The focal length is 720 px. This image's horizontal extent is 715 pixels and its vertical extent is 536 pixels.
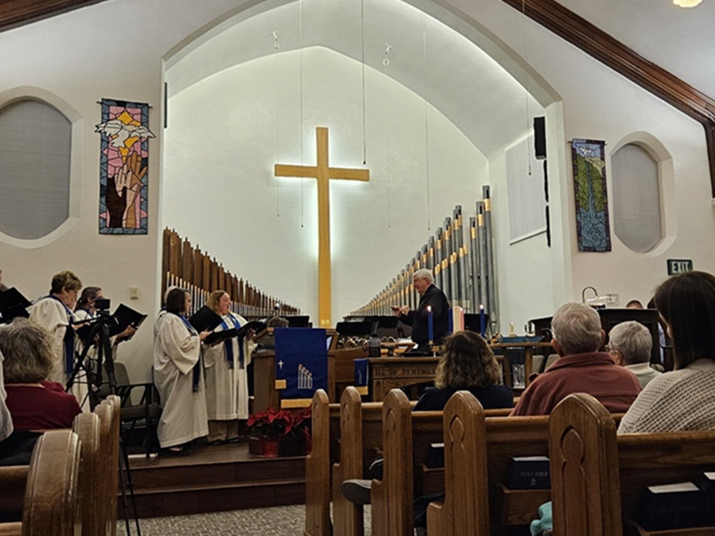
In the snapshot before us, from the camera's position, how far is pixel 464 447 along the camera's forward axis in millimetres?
2080

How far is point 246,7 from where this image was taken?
25.3 feet

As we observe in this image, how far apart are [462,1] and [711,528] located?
7.70m

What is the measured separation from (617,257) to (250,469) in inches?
214

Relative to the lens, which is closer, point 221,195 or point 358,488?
point 358,488

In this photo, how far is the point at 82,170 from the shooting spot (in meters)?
6.93

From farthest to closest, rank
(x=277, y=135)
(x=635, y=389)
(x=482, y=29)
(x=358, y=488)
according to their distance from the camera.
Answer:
(x=277, y=135) > (x=482, y=29) > (x=358, y=488) > (x=635, y=389)

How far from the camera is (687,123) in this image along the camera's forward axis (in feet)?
29.8

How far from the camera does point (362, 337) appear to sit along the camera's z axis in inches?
283

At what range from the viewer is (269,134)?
1029 cm

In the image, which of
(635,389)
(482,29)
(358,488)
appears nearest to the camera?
(635,389)

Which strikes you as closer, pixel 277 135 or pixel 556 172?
pixel 556 172

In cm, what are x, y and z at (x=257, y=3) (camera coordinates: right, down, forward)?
(-108, -285, 776)

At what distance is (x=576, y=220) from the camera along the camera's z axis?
8428 millimetres

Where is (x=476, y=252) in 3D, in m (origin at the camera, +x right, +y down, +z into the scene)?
(1.69, -0.23, 10.27)

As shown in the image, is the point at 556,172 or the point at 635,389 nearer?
the point at 635,389

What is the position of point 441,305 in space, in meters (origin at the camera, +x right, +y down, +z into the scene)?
(0.74, 0.33, 6.36)

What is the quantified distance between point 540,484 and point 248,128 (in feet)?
28.7

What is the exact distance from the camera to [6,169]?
6850 mm

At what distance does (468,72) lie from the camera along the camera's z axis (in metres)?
9.83

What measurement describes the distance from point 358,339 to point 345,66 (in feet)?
17.4

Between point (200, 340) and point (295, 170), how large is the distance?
4636 mm

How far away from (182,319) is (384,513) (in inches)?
138
